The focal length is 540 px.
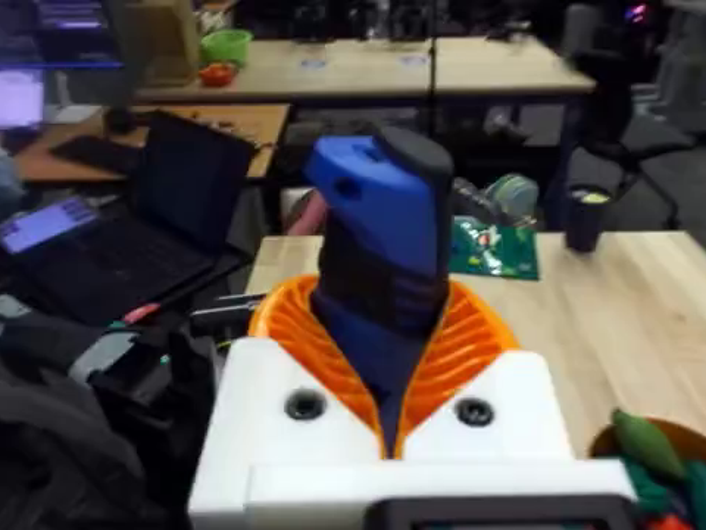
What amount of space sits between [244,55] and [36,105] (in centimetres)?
96.8

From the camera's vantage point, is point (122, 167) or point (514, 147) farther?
point (514, 147)

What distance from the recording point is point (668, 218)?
2566 mm

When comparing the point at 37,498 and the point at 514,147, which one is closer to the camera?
the point at 37,498

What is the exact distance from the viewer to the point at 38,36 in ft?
5.73

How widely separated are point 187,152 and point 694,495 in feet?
3.02

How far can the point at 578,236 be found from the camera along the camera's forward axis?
89.7cm

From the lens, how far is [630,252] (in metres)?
0.91

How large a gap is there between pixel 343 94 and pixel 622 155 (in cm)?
125.8

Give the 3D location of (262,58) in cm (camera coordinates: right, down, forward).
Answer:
(-43.2, -99.2, 258.7)

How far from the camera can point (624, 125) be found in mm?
2269

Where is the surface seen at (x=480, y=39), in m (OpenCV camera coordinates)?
(0.659, -1.172, 2.742)

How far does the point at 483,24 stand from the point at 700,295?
255.1 centimetres

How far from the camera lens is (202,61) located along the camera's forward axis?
2421 millimetres

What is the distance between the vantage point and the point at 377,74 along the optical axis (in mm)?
2314

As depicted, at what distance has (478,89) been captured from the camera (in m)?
2.12

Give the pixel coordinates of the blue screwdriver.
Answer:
[381, 258]
